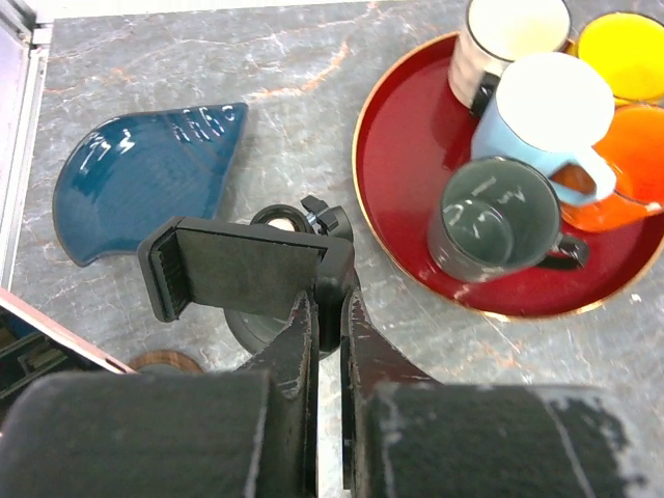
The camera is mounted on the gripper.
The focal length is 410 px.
Point (176,360) — depth? Answer in centimetres. Just the number. 36.9
If you stretched a string from point (172,433) straight to point (185,245), how long would it be? Answer in centimetres. Just the number. 13.6
Give me the range from the camera to point (472,199). Answer in centimetres. Just the number. 36.4
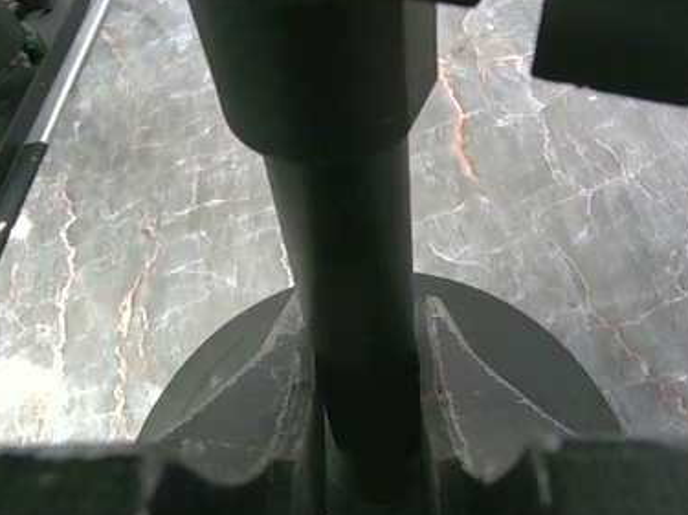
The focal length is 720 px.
Point (188,121) — depth? Answer in centimetres. Just the number. 30.2
If you stretched a string from point (105,268) straight to point (188,121), how long would it be? Answer in centimetres. Just the number. 7.6
Give me the range from the camera to point (105,268). Answer in centimetres. Just the number. 26.2
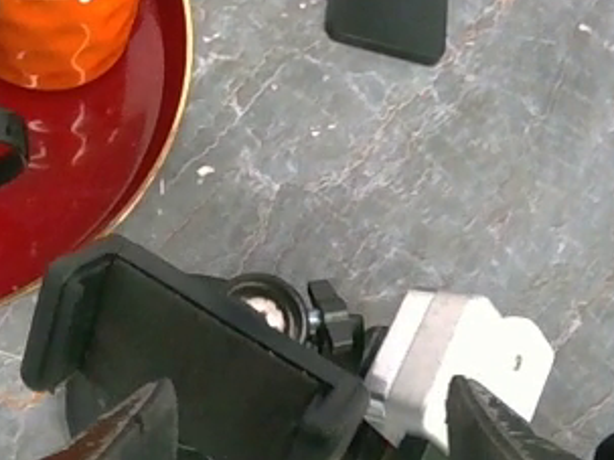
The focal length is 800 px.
Point (600,240) — depth? Answer in centimetres. Just the number. 45.7
If you stretched a string from point (398,396) straight to point (600,240), how long would it be? Answer in centimetres. Just the number. 29.5
Give me the range from the camera to point (398,396). Answer in centimetres. Just the number. 20.3
